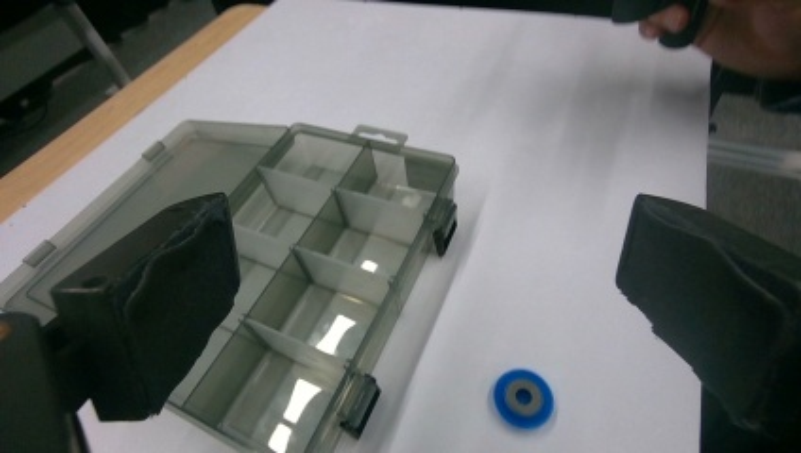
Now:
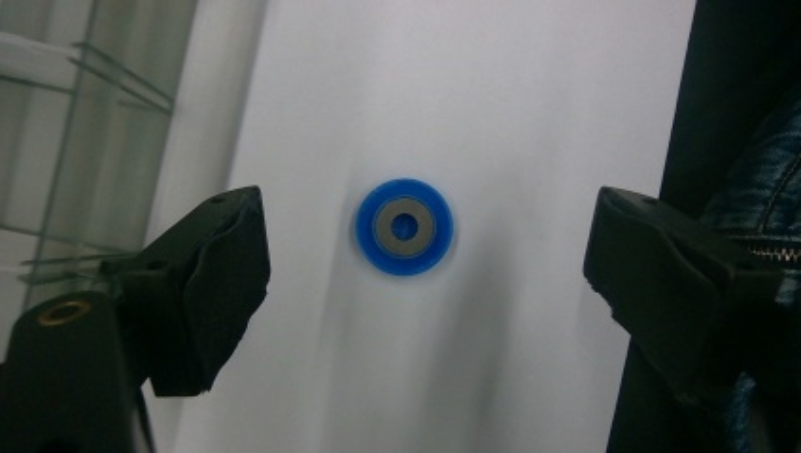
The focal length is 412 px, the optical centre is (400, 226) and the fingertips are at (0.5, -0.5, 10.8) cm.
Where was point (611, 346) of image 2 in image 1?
out of view
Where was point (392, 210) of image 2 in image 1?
[517, 384]
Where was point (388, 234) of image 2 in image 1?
[514, 399]
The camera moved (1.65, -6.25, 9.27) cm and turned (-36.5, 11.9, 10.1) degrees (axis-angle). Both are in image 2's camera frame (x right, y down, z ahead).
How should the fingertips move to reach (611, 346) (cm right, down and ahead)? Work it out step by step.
Match in image 1: out of view, so can't triangulate
Depth ≈ 13.3 cm
Right of the camera = (x - centre x) · depth / focal length = (611 - 400) · 13.3 / 412 = 6.8 cm
Down from the camera = (y - centre y) · depth / focal length = (346 - 226) · 13.3 / 412 = 3.9 cm
Offset = (right, down, depth) - fingertips = (6.8, 3.9, 13.3) - (0.5, -0.5, 10.8) = (6.3, 4.4, 2.5) cm
Between the fingers? no
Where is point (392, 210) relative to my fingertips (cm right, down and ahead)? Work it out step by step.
Match in image 1: (517, 384)
Lens distortion: small
Corrected for the turn = (517, 384) rotated by (36.5, -11.9, -10.1) degrees = (426, 97)
Parallax in y = 97 - 210 = -113 px
Pixels from centre = 97 - 226 = -129 px
Depth = (focal length · move down - pixels from centre · move ahead) / parallax = (412 · (-6.25) - (-129) · 9.27) / (-113) = (-2575 - (-1195.83)) / (-113) = -1379.17 / (-113) = 12.2 cm
Right of the camera = (x - centre x) · depth / focal length = (392 - 400) · 12.2 / 412 = -0.2 cm
Down from the camera = (y - centre y) · depth / focal length = (210 - 226) · 12.2 / 412 = -0.5 cm
Offset = (right, down, depth) - fingertips = (-0.2, -0.5, 12.2) - (0.5, -0.5, 10.8) = (-0.7, 0.0, 1.4) cm
Between the fingers? maybe
